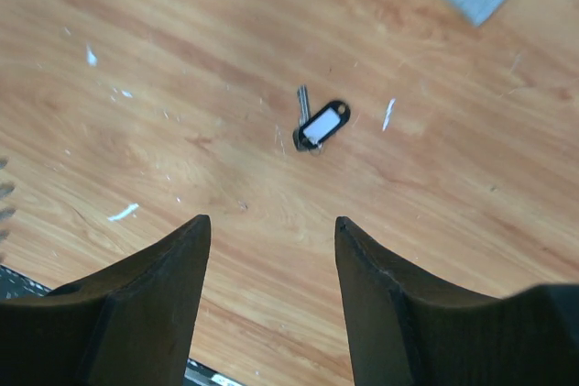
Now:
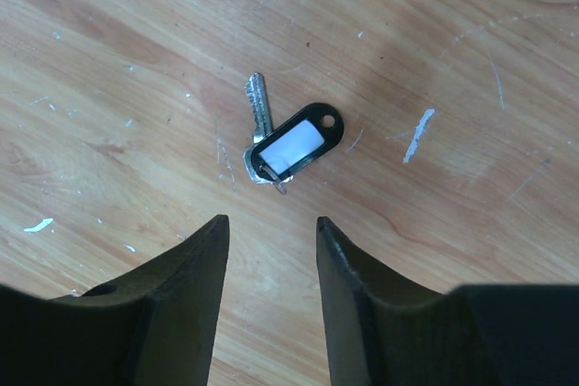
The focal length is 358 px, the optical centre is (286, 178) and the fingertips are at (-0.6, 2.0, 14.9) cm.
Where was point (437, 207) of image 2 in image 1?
[403, 156]
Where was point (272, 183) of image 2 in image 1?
[308, 151]
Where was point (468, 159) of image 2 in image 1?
[414, 125]
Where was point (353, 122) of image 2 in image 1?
[354, 109]
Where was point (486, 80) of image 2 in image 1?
[415, 83]
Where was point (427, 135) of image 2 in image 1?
[392, 113]
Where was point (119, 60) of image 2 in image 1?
[221, 83]
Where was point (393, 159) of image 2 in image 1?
[377, 129]
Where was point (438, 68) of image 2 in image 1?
[393, 78]
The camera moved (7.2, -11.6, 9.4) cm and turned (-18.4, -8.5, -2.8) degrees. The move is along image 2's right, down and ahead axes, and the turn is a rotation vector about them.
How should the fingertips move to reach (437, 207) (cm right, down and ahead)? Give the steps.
Match in image 1: (403, 156)
Lens distortion: small
Without the rotation = (403, 156) rotated by (18.4, 8.5, 2.8) degrees = (482, 36)
Disparity in y = 36 − 207 = -171 px
Pixels from centre = 36 − 178 = -142 px
Depth = (focal length × move down − pixels from centre × move ahead) ÷ disparity = (358 × (-11.6) − (-142) × 9.4) ÷ (-171) = (-4152.8 − (-1334.8)) ÷ (-171) = -2818 ÷ (-171) = 16.5 cm
Right of the camera = (x − centre x) × depth ÷ focal length = (437 − 286) × 16.5 ÷ 358 = 7.0 cm
Down from the camera = (y − centre y) × depth ÷ focal length = (207 − 178) × 16.5 ÷ 358 = 1.3 cm
From the fingertips = (right, down, depth) − fingertips = (7.0, 1.3, 16.5) − (-0.6, 2.0, 14.9) = (7.6, -0.7, 1.6) cm
Would closing now pinch that exact spot? no
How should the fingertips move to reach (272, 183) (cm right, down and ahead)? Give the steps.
Match in image 1: (308, 151)
Lens distortion: small
Without the rotation = (308, 151) rotated by (18.4, 8.5, 2.8) degrees = (371, 29)
Disparity in y = 29 − 183 = -154 px
Pixels from centre = 29 − 178 = -149 px
Depth = (focal length × move down − pixels from centre × move ahead) ÷ disparity = (358 × (-11.6) − (-149) × 9.4) ÷ (-154) = (-4152.8 − (-1400.6)) ÷ (-154) = -2752.2 ÷ (-154) = 17.9 cm
Right of the camera = (x − centre x) × depth ÷ focal length = (272 − 286) × 17.9 ÷ 358 = -0.7 cm
Down from the camera = (y − centre y) × depth ÷ focal length = (183 − 178) × 17.9 ÷ 358 = 0.2 cm
From the fingertips = (right, down, depth) − fingertips = (-0.7, 0.2, 17.9) − (-0.6, 2.0, 14.9) = (-0.1, -1.8, 3.0) cm
Would closing now pinch that exact spot? no
